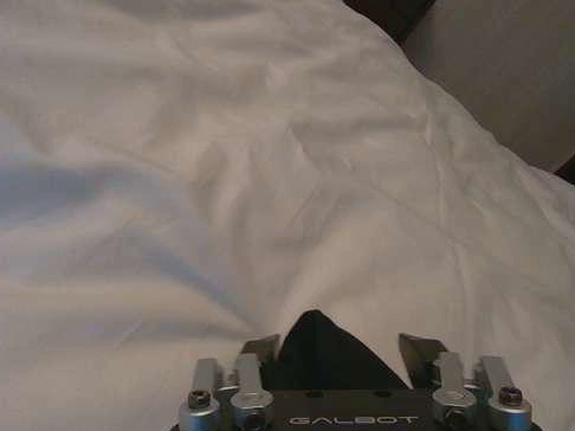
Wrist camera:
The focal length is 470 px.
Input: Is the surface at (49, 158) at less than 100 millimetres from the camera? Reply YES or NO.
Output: NO
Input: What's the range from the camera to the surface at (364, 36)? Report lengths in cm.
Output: Maybe 105.4 centimetres.
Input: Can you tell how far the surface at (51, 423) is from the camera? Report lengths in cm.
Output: Roughly 13.4 centimetres from the viewpoint.
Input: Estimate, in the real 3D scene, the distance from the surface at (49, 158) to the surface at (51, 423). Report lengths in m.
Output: That's roughly 0.105 metres.
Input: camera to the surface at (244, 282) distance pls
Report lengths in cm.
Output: It's about 21.9 centimetres away.
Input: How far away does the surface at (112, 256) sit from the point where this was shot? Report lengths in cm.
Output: 18.4 centimetres, roughly.
